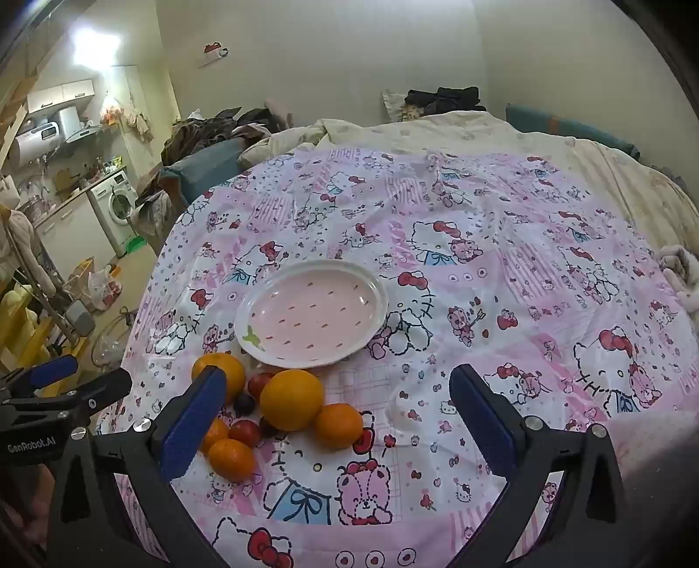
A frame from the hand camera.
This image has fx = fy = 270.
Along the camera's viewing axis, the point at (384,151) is 83.2 cm out.
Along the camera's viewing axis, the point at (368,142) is 85.7 cm out.
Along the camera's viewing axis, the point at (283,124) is 122.1 cm out.
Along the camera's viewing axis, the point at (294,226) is 56.4 cm out.
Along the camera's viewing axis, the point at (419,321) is 30.8 cm out.
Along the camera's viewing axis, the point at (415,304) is 32.4 cm out.
